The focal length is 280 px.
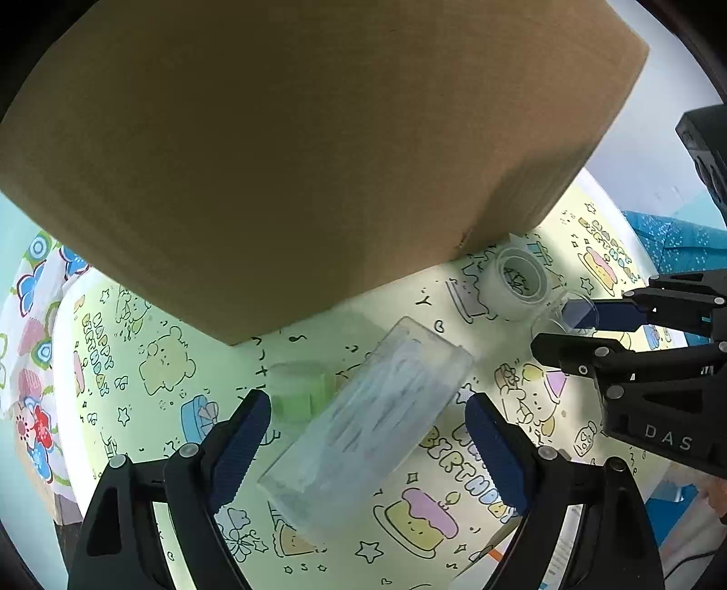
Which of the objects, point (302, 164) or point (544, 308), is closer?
point (302, 164)

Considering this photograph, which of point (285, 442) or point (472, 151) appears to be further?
point (285, 442)

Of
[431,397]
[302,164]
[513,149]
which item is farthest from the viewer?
[431,397]

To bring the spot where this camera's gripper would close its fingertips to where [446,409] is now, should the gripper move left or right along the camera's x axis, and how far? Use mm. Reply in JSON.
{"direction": "right", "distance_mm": 44}

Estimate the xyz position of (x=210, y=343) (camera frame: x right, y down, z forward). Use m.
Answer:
(-0.095, 0.018, 0.151)

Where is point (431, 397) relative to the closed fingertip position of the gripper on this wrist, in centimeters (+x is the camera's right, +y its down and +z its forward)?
(2.9, 0.2, -1.2)

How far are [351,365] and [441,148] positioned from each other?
0.114 metres

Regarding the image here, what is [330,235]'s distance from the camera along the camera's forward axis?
0.328 ft

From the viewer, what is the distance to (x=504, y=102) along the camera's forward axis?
6.1 centimetres

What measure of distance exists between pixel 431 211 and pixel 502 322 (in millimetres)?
87

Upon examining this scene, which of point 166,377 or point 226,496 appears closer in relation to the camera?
point 226,496

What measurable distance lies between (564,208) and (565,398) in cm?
16.1

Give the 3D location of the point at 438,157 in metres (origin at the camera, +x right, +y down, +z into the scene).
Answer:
(0.024, -0.052, 0.080)

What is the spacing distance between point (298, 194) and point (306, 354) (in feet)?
0.317

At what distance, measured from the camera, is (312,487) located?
4.03 inches

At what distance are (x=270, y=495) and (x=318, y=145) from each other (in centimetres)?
13.3

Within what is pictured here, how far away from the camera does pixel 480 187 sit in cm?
10.6

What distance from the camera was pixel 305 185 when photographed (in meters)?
0.072

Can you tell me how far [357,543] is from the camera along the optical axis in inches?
4.55

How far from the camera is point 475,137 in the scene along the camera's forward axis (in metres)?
0.075

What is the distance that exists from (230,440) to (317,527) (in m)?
0.060

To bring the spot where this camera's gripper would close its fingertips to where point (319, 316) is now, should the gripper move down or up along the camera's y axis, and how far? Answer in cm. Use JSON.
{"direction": "up", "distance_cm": 3.4}

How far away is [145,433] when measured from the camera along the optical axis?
0.129 metres

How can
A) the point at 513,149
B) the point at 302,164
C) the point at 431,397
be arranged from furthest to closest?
1. the point at 431,397
2. the point at 513,149
3. the point at 302,164

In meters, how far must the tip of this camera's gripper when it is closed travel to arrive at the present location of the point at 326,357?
0.032

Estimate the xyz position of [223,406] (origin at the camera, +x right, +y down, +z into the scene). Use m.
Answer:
(-0.082, 0.053, 0.140)

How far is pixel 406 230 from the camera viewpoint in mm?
118
